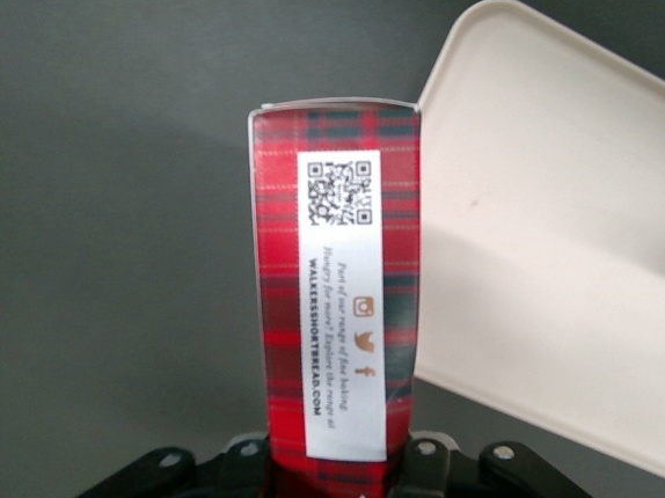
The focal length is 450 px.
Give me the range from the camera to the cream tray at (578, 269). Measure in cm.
About 34.1 centimetres
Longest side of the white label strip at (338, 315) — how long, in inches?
About 2.7 inches
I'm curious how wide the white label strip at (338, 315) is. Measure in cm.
About 1.7 centimetres
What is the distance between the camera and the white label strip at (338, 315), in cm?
About 9.5 centimetres
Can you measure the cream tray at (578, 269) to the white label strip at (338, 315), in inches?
About 11.6 inches
